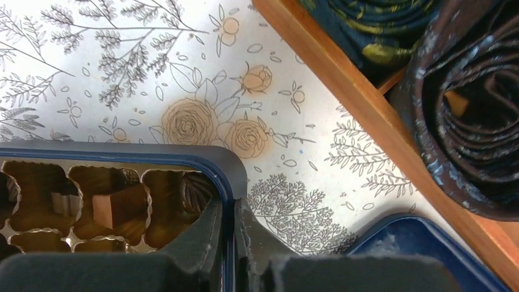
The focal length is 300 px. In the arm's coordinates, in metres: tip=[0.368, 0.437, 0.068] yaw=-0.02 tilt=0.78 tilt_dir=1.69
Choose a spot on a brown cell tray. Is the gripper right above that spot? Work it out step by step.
Brown cell tray: at (491, 236)
Going straight down, the gripper lands at: (229, 204)
Gap right in the image ≈ 0.129 m
Gap up in the image ≈ -0.015 m
Image right, in the arm's axes = (cos(yaw), sin(yaw)) = (cos(-0.02), sin(-0.02)) = (1.000, -0.020)
Image up, in the arm's axes = (-sin(yaw), cos(yaw)) = (0.020, 1.000)
Move = gap right * image right + gap up * image up = 0.129 * (1.000, -0.020) + (-0.015) * (0.020, 1.000) = (0.129, -0.018) m
Target = tip + move = (0.368, 0.437) + (0.129, -0.018) = (0.497, 0.419) m
Distance to move = sqrt(0.129^2 + (-0.018)^2) = 0.130 m
Lined up (within 0.02 m)? 0.130 >= 0.02, so no
